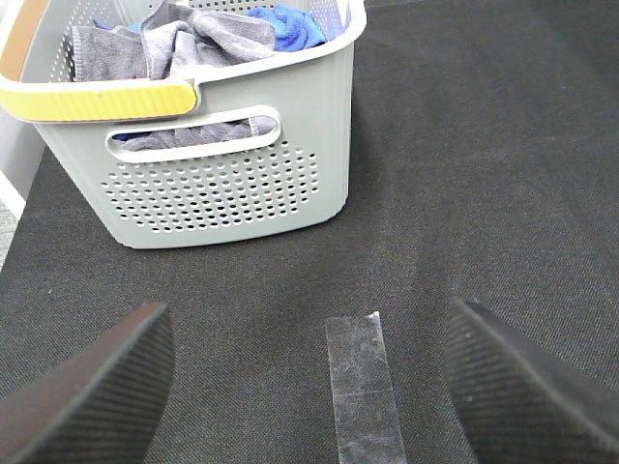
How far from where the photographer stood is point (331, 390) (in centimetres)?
35.0

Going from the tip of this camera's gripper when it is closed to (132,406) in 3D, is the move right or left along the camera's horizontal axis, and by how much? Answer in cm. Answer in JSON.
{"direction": "left", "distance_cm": 3.5}

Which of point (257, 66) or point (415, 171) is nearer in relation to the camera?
point (257, 66)

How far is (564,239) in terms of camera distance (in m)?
0.419

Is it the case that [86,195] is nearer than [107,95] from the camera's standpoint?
No

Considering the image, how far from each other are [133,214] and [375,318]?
0.712ft

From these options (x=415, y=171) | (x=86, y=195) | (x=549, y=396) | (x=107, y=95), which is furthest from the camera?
(x=415, y=171)

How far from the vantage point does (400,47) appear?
2.056 feet

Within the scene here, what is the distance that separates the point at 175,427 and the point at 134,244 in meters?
0.167

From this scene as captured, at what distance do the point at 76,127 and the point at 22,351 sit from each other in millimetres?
197

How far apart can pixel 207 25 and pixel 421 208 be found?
0.872 ft

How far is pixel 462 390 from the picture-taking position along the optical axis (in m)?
0.110

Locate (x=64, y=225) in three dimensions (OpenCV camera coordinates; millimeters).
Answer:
(-239, 15, 472)

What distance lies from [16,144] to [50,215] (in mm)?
157

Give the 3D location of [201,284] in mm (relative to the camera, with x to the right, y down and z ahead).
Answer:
(-92, 64, 417)

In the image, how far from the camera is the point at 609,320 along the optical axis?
1.209 ft

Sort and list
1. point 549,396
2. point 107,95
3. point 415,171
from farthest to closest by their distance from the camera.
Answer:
point 415,171 → point 107,95 → point 549,396

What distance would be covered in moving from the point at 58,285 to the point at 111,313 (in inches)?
2.51

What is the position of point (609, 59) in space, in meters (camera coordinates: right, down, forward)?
(0.363, -0.182, 0.579)

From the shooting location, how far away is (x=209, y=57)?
466mm

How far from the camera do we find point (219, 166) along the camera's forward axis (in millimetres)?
362

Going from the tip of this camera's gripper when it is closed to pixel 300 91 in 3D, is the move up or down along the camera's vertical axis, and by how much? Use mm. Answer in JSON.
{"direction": "up", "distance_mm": 113}

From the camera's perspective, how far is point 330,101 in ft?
1.130

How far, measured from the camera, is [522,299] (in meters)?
0.385

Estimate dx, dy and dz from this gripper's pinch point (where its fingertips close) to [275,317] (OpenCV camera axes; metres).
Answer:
(-0.027, 0.056, 0.270)

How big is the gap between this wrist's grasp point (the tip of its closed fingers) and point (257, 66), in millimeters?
217
